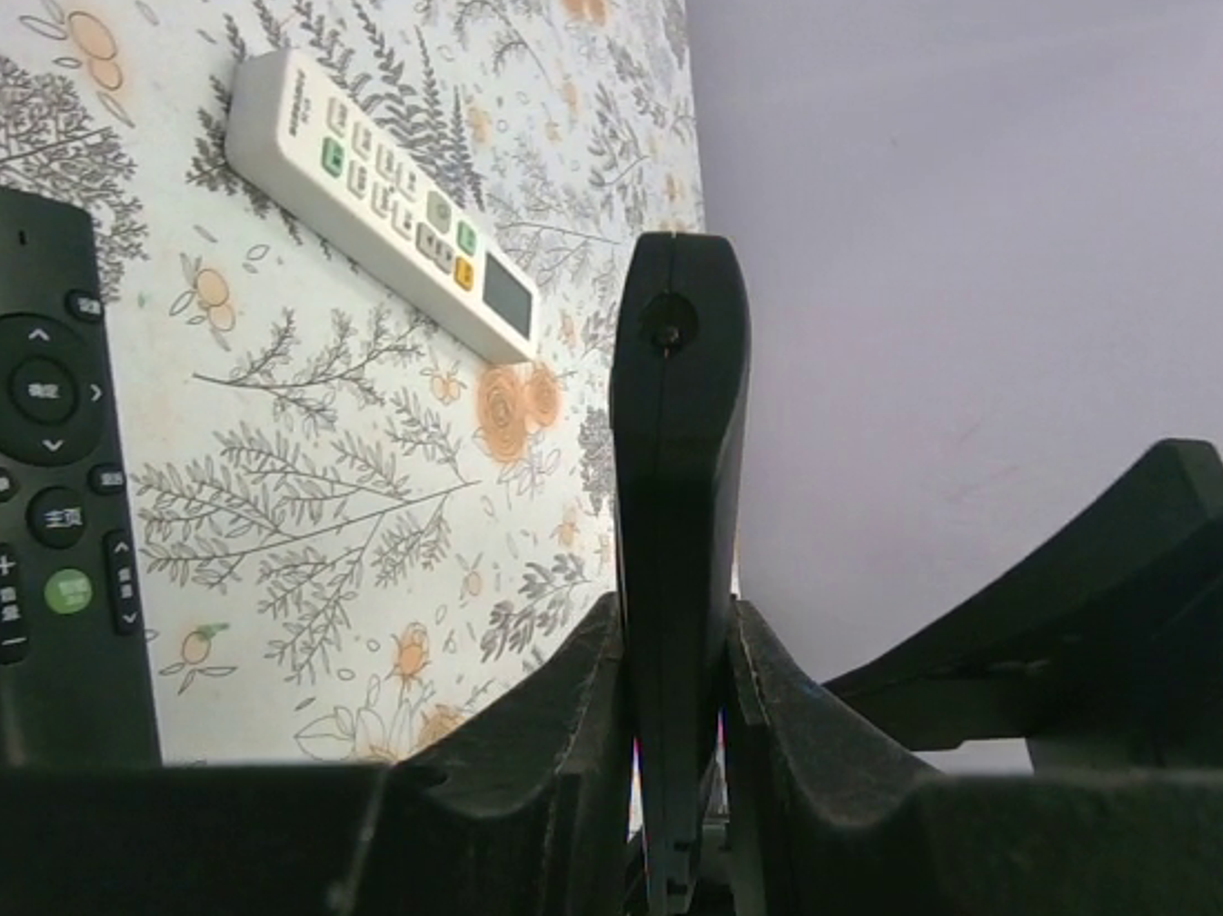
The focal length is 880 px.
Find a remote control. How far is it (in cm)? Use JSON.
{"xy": [301, 141], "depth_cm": 23.6}
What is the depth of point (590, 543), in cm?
45.2
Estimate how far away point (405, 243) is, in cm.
28.0
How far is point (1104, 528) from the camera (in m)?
0.17
